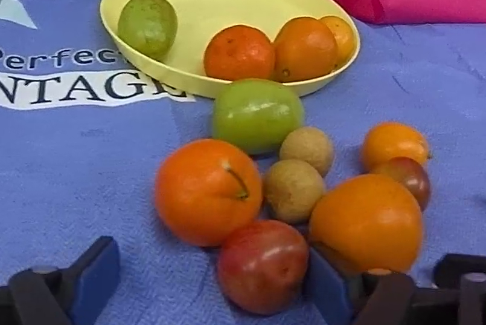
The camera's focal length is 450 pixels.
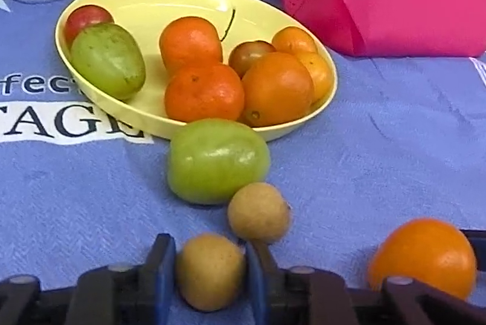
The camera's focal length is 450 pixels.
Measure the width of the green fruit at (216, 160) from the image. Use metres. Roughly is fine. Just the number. 0.04
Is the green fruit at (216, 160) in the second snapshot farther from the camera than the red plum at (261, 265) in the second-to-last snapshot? yes
